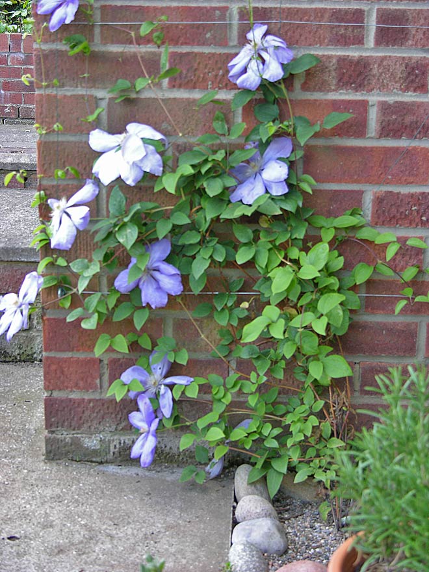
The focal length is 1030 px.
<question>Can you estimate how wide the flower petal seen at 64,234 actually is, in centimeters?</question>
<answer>3.2 centimeters</answer>
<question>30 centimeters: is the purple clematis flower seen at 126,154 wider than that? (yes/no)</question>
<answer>no</answer>
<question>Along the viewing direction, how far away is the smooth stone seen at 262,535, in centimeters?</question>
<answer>161.6 centimeters</answer>
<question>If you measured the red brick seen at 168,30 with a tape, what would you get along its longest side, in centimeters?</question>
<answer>20.5 centimeters</answer>
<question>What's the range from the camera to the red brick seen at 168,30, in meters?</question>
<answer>1.690 meters</answer>
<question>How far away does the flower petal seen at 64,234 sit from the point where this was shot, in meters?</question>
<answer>1.679 meters</answer>
